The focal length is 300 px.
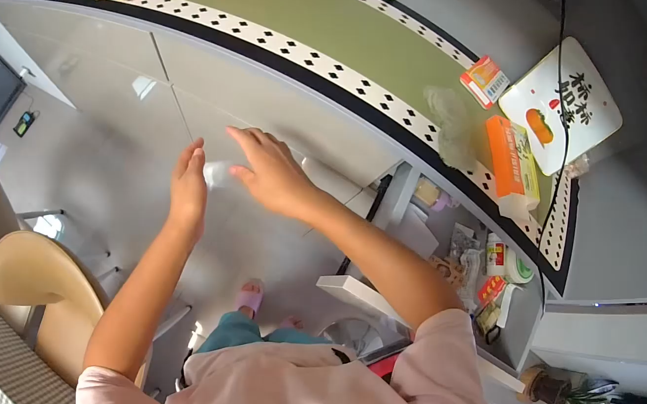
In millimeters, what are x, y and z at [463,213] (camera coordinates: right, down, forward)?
(300, 17, 595)

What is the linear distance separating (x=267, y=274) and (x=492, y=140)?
1.161m

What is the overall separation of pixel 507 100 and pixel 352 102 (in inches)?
12.88

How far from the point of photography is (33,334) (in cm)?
55.8

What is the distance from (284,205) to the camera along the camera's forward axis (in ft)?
1.123

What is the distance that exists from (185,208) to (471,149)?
1.358ft

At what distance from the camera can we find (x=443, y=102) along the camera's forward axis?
0.418 meters

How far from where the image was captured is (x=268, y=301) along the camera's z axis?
1450 mm

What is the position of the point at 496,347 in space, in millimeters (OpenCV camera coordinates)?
(390, 288, 518)

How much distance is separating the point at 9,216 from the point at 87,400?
69.9cm

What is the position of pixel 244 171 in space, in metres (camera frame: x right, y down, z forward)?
(-0.098, -0.040, 0.371)

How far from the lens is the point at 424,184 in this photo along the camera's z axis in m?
0.544

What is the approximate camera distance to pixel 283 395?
280 millimetres

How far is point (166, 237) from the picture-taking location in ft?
0.985

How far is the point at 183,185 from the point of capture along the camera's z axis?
0.319 metres

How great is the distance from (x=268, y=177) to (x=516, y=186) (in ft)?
1.259

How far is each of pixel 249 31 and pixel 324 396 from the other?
1.629 ft

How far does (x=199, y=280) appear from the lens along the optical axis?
4.244 ft
